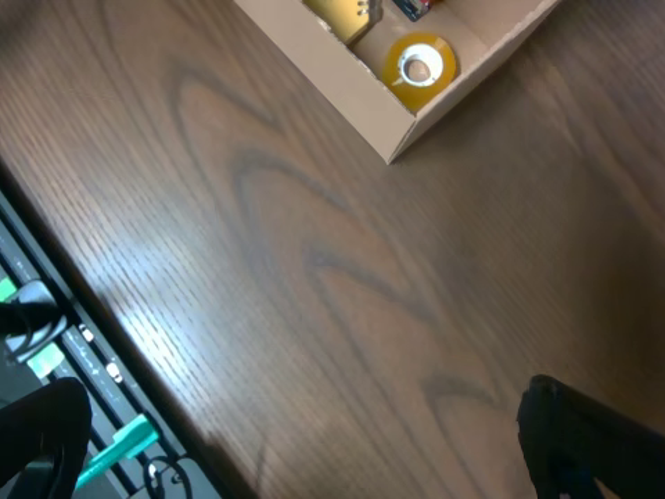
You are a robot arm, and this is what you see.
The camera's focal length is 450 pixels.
The sideways correction needed to align the end effector with the tape roll is 9.7 centimetres to the right.
The remaining forward travel before the fingers are even with the tape roll is 32.0 centimetres.
Relative to where the jaws point in the wrist view, the tape roll is 5.2 centimetres up.
